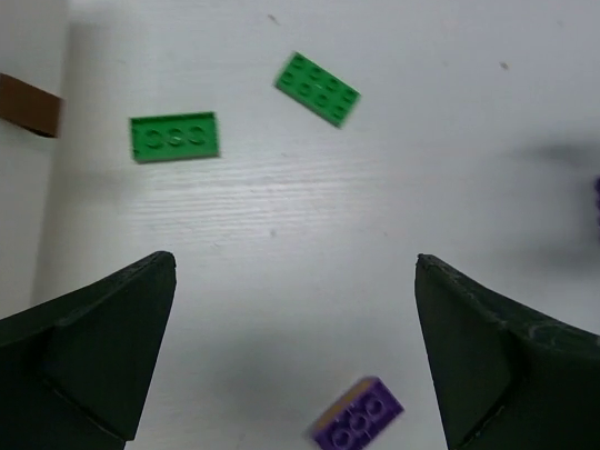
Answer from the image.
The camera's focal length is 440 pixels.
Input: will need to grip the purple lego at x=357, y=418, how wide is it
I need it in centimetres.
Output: 3.5 cm
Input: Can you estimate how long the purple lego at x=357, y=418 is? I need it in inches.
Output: 2.4 in
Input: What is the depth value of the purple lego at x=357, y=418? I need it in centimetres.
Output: 31.3 cm
